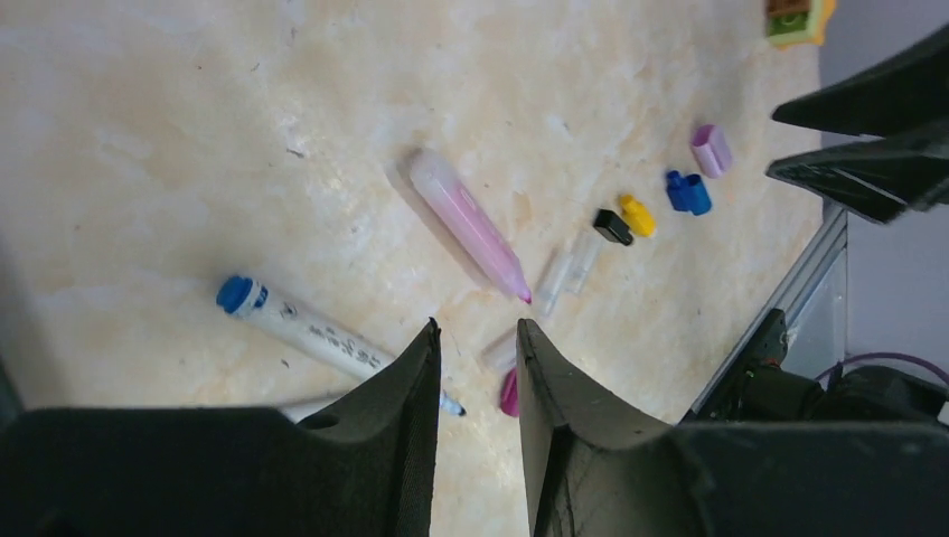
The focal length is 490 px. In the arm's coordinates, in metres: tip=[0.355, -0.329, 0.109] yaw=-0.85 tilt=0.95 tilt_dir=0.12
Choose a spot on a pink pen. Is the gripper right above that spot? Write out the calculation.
Pink pen: pixel (437, 181)
Where the gripper would land: (361, 290)
Offset right in the image ≈ 0.032 m
Offset up in the image ≈ 0.049 m
Image right, in the arm's axes = (cos(yaw), sin(yaw)) = (cos(-0.85), sin(-0.85)) = (0.660, -0.751)
Image up, in the arm's axes = (-sin(yaw), cos(yaw)) = (0.751, 0.660)
Move = offset right × image right + offset up × image up = 0.032 × (0.660, -0.751) + 0.049 × (0.751, 0.660) = (0.058, 0.008) m
Target = tip + move = (0.355, -0.329) + (0.058, 0.008) = (0.413, -0.321) m
Distance to move = √(0.058² + 0.008²) = 0.059 m
Lined up (within 0.02 m)? 0.059 ≥ 0.02, so no
